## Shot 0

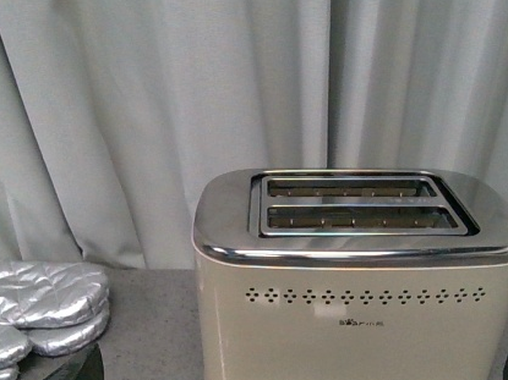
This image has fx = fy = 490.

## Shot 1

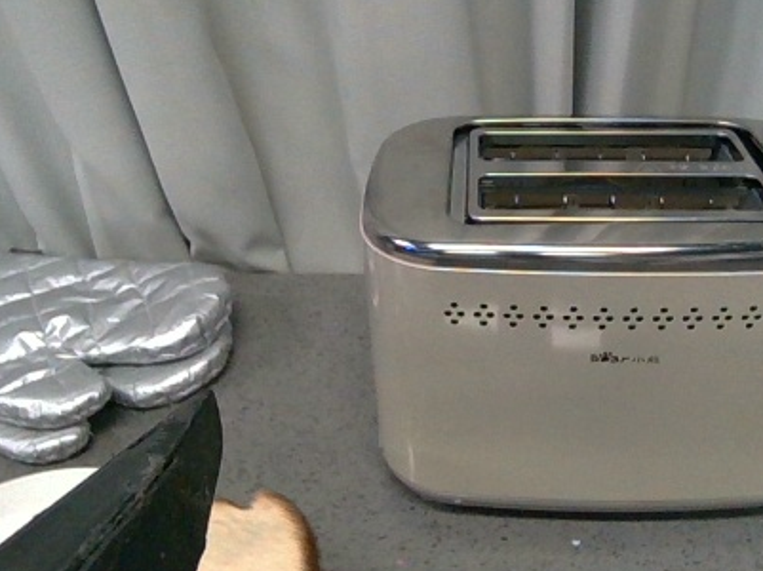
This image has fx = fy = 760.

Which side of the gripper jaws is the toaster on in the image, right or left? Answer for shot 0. Right
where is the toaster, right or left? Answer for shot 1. Right
